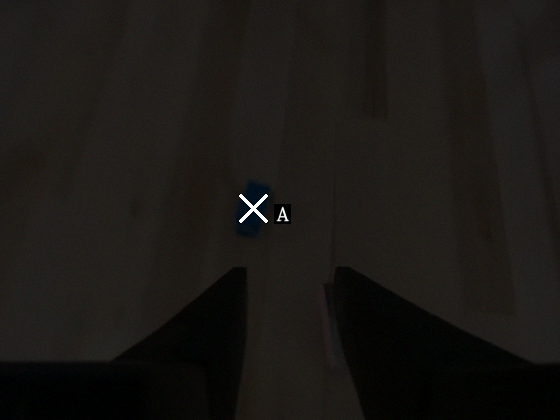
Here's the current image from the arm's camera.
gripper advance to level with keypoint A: 16 centimetres
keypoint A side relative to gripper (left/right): left
